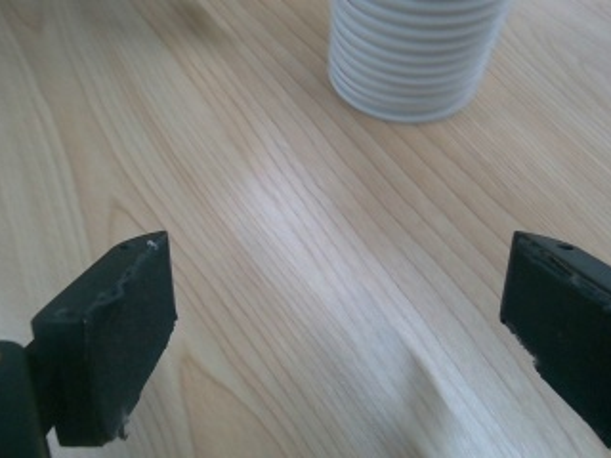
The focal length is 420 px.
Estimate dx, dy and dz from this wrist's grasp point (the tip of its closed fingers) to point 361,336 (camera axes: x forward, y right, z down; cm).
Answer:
(2.7, 1.1, 3.0)

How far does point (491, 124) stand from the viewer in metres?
0.190

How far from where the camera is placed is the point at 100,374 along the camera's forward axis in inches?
2.53

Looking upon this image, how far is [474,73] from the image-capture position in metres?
0.181

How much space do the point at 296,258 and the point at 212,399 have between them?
2.20 inches

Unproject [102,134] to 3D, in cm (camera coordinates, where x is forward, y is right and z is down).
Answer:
(18.8, -9.3, -4.3)

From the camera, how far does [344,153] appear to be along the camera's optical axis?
0.595 feet

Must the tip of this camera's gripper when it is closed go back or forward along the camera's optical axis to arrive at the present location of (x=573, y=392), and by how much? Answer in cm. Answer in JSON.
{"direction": "back", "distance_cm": 3.6}

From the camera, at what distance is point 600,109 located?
19.5cm

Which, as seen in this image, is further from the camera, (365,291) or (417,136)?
(417,136)

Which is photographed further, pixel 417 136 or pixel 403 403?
pixel 417 136

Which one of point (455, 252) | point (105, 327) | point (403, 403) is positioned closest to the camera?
point (105, 327)

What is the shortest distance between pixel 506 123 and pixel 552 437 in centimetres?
13.1

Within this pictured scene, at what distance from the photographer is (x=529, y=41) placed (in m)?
0.223

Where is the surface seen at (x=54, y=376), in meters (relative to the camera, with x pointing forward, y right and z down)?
(0.062, -0.038, 0.023)

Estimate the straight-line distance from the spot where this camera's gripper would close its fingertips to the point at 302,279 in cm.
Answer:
4.1

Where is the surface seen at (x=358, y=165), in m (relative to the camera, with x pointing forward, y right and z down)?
(0.178, 0.022, -0.027)

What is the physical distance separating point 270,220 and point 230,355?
54 millimetres

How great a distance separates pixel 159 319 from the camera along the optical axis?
0.085 m

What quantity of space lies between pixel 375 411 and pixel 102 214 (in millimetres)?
126

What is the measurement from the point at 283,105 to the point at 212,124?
0.034m

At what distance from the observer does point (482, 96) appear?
0.200 m

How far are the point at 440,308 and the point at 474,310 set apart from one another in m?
0.012

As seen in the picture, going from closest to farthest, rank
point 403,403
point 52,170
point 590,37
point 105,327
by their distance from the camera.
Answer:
point 105,327
point 403,403
point 52,170
point 590,37

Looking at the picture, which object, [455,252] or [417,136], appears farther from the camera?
[417,136]

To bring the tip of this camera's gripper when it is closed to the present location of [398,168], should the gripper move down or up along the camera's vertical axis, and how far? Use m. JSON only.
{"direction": "up", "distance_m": 0.032}

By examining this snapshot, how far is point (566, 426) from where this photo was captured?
4.95 inches
